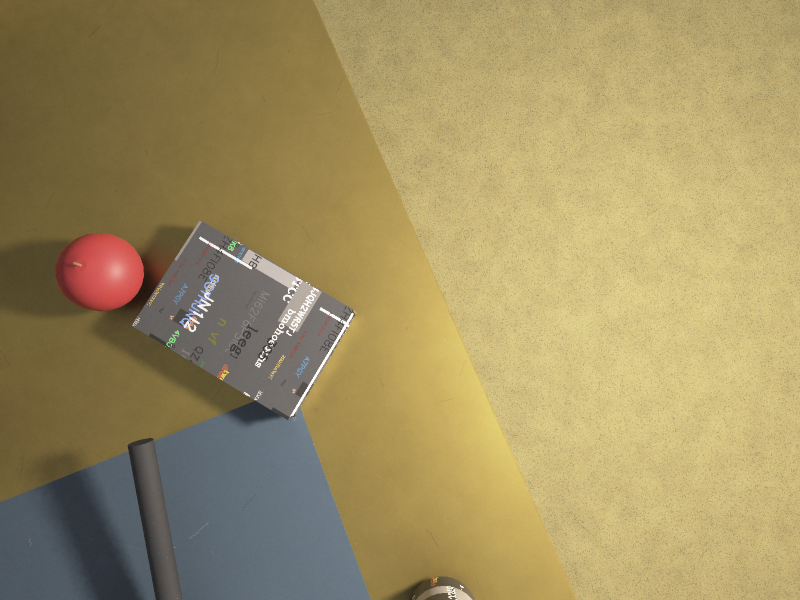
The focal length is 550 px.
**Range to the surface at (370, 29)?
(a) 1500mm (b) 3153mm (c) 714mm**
(a)

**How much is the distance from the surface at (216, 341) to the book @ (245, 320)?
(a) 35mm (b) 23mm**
(a)

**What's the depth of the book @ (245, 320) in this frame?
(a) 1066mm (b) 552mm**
(b)

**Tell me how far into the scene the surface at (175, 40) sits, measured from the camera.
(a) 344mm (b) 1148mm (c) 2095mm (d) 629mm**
(d)

